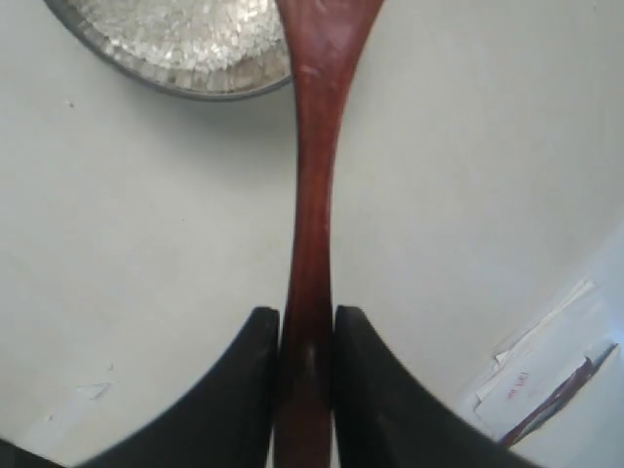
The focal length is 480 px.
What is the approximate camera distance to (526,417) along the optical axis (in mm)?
582

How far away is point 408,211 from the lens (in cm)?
37.0

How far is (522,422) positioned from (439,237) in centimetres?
32.9

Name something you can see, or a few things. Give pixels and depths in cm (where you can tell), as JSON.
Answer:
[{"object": "bowl", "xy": [147, 73]}, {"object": "reddish-brown wooden spoon", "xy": [314, 195], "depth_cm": 9.8}]

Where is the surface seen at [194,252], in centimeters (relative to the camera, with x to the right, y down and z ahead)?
(-7.0, 2.3, 29.2)

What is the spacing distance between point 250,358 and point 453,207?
33.3 cm

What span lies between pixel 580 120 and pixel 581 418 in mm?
452

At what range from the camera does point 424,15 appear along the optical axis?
1.032ft

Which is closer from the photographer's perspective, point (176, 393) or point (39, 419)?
point (39, 419)

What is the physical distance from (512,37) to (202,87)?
25.6 centimetres

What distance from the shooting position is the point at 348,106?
1.015ft

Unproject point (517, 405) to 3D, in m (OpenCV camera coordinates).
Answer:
(0.238, 0.220, 0.560)

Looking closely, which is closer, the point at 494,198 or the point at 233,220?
the point at 233,220

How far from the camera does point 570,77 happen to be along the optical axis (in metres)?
0.410

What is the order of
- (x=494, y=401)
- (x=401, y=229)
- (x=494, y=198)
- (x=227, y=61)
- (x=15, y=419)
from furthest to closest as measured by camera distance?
(x=494, y=401) > (x=494, y=198) > (x=401, y=229) > (x=15, y=419) > (x=227, y=61)

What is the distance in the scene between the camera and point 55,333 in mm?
267

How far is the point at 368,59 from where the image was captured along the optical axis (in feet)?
0.999

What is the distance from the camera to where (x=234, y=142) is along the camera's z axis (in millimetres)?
279
